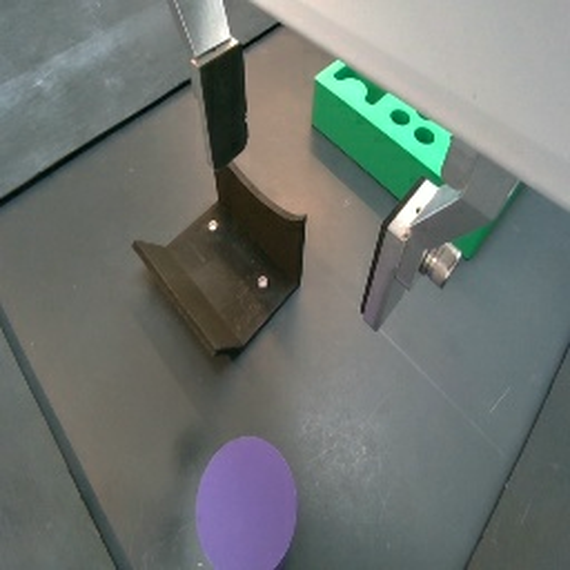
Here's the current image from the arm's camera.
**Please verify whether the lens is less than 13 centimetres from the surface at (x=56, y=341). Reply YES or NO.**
NO

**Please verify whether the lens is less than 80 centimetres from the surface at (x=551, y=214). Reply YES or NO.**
YES

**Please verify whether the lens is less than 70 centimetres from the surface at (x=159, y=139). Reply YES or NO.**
YES

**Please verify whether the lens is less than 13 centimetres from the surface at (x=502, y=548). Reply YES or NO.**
NO

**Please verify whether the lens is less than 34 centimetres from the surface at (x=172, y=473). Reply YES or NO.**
YES

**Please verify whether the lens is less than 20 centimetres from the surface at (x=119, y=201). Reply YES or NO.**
NO

